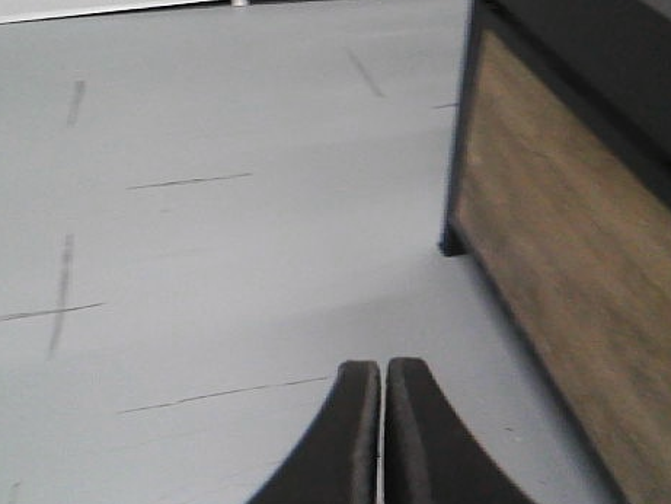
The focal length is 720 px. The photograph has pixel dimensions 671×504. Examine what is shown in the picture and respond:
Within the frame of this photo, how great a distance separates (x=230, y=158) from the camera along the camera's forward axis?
1908 mm

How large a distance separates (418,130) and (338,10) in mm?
942

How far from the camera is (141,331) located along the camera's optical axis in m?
1.414

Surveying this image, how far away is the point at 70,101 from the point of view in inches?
85.76

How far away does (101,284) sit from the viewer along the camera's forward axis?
1.524m

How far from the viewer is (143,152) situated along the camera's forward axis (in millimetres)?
1937

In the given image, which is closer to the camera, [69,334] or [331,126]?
[69,334]

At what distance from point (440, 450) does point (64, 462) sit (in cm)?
122.8

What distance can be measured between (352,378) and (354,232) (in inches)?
60.41

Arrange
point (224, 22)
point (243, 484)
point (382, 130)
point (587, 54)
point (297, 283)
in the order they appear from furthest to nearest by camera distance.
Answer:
1. point (224, 22)
2. point (382, 130)
3. point (297, 283)
4. point (243, 484)
5. point (587, 54)

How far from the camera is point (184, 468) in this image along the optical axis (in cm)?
117.4

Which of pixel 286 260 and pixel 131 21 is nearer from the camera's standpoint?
pixel 286 260

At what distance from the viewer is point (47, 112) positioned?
83.61 inches

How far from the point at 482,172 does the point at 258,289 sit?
519 mm

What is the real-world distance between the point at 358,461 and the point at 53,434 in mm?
1268

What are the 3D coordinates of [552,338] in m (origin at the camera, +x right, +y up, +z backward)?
(0.317, -0.127, -1.044)

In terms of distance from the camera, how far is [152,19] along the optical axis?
267.2 cm

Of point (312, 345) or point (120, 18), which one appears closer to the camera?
point (312, 345)

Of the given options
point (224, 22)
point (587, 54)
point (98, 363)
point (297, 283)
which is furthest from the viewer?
point (224, 22)

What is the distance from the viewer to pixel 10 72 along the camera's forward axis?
233.8cm

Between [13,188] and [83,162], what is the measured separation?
17.8 centimetres

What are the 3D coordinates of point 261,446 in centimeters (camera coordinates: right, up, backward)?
(-12.0, -31.7, -120.0)

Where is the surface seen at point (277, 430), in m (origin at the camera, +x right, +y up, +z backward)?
(-0.096, -0.297, -1.221)
